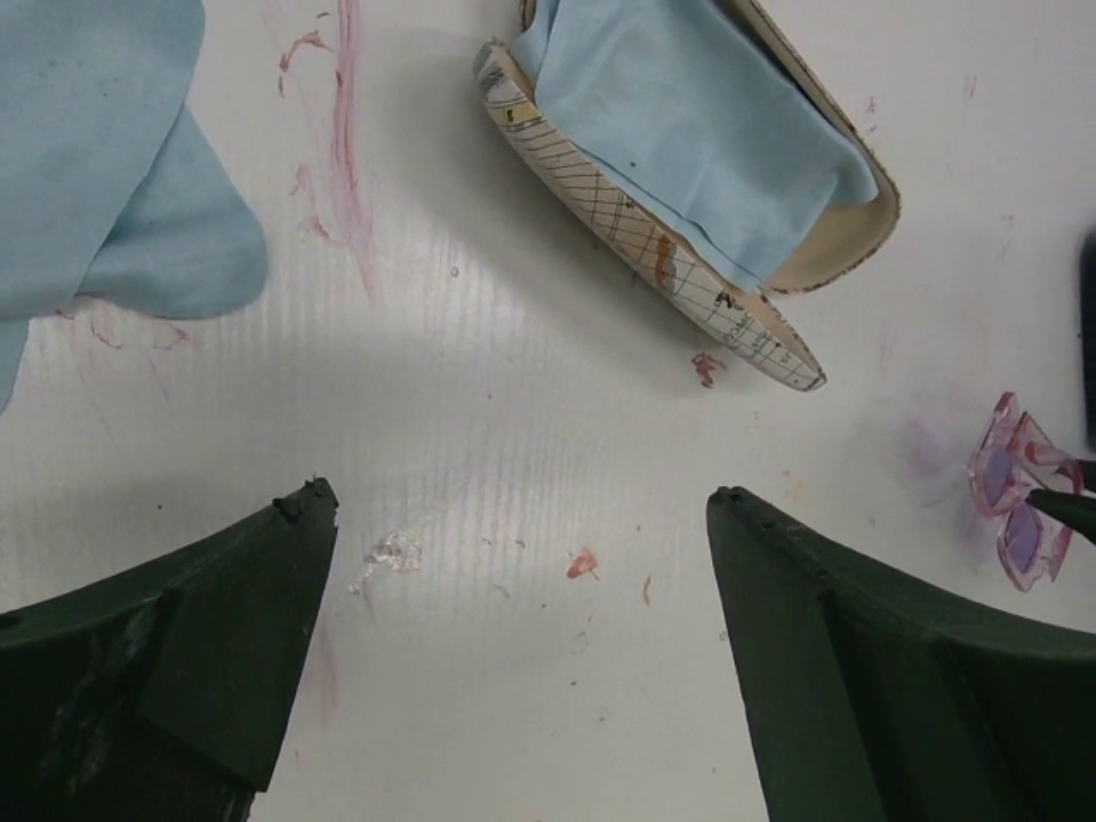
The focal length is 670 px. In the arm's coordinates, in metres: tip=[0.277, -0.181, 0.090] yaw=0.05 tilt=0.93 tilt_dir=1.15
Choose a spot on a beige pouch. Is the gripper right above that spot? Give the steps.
Beige pouch: at (846, 235)
Spot straight below the gripper: (411, 462)
Offset right in the picture: about 0.163 m
Offset up in the picture: about 0.080 m
Picture right, in the arm's axes = (cos(yaw), sin(yaw)) = (cos(0.05), sin(0.05)) = (0.999, 0.050)
Picture up, in the arm's axes = (-sin(yaw), cos(yaw)) = (-0.050, 0.999)
Move = offset right * picture right + offset up * picture up = 0.163 * (0.999, 0.050) + 0.080 * (-0.050, 0.999) = (0.159, 0.088) m
Goal = tip + move = (0.277, -0.181) + (0.159, 0.088) = (0.436, -0.093) m
Length of the move = sqrt(0.159^2 + 0.088^2) = 0.182 m
Lined up (within 0.02 m)? 0.182 >= 0.02, so no
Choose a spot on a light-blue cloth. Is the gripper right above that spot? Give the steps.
Light-blue cloth: at (656, 86)
Spot straight below the gripper: (411, 462)
Offset right in the picture: about 0.079 m
Offset up in the picture: about 0.123 m
Picture right, in the arm's axes = (cos(yaw), sin(yaw)) = (cos(0.05), sin(0.05)) = (0.999, 0.050)
Picture up, in the arm's axes = (-sin(yaw), cos(yaw)) = (-0.050, 0.999)
Move = offset right * picture right + offset up * picture up = 0.079 * (0.999, 0.050) + 0.123 * (-0.050, 0.999) = (0.073, 0.127) m
Goal = tip + move = (0.277, -0.181) + (0.073, 0.127) = (0.350, -0.054) m
Length of the move = sqrt(0.073^2 + 0.127^2) = 0.146 m
Lined up (within 0.02 m)? 0.146 >= 0.02, so no
